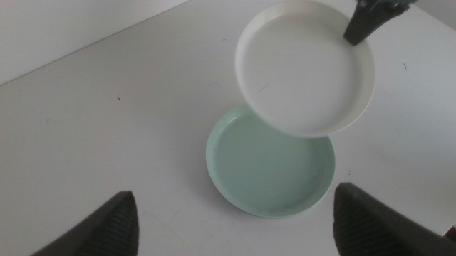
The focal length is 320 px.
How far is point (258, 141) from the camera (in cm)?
52.8
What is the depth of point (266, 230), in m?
0.436
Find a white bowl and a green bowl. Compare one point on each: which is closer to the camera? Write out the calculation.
White bowl: pixel (303, 67), depth ≈ 41.3 cm
Green bowl: pixel (267, 171), depth ≈ 48.8 cm
Compare the depths: 41.3 < 48.8
Closer: white bowl
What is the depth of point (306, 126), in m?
0.390
